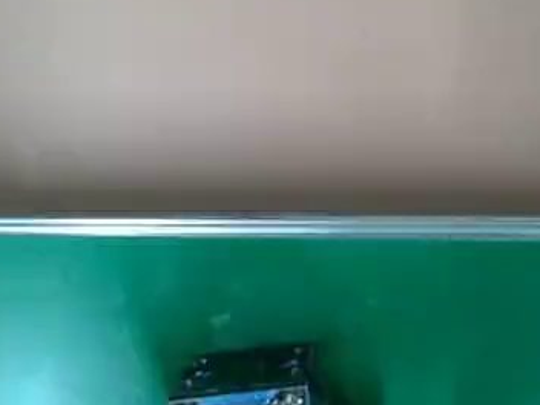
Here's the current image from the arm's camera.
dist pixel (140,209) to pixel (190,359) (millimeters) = 82
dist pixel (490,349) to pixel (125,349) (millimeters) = 101
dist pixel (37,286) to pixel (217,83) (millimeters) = 98
